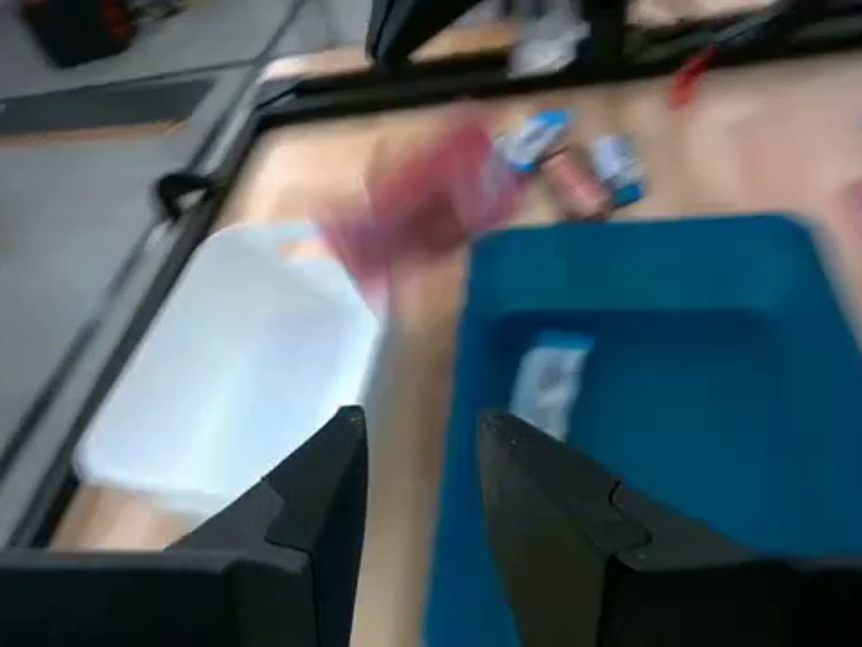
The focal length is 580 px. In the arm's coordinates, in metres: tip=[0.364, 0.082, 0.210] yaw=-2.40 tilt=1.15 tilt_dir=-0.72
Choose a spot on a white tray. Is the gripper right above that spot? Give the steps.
White tray: pixel (241, 380)
Going straight down, the gripper lands: below the picture
Offset right in the picture ~ -0.153 m
Offset up in the picture ~ 0.202 m
Picture right, in the arm's axes = (cos(yaw), sin(yaw)) = (cos(-2.40), sin(-2.40)) = (-0.737, -0.675)
Picture up, in the arm's axes = (-sin(yaw), cos(yaw)) = (0.675, -0.737)
Move = offset right * picture right + offset up * picture up = -0.153 * (-0.737, -0.675) + 0.202 * (0.675, -0.737) = (0.249, -0.046) m
Goal = tip + move = (0.364, 0.082) + (0.249, -0.046) = (0.613, 0.036) m
Length of the move = sqrt(0.249**2 + (-0.046)**2) = 0.253 m
Lined up (within 0.02 m)? 0.253 >= 0.02, so no
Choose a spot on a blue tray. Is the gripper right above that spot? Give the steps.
Blue tray: pixel (652, 342)
Going straight down, the gripper lands: below the picture
Offset right in the picture ~ 0.119 m
Offset up in the picture ~ 0.184 m
Picture right, in the arm's axes = (cos(yaw), sin(yaw)) = (cos(-2.40), sin(-2.40)) = (-0.737, -0.675)
Picture up, in the arm's axes = (-sin(yaw), cos(yaw)) = (0.675, -0.737)
Move = offset right * picture right + offset up * picture up = 0.119 * (-0.737, -0.675) + 0.184 * (0.675, -0.737) = (0.036, -0.216) m
Goal = tip + move = (0.364, 0.082) + (0.036, -0.216) = (0.400, -0.134) m
Length of the move = sqrt(0.036**2 + (-0.216)**2) = 0.219 m
Lined up (within 0.02 m)? 0.219 >= 0.02, so no
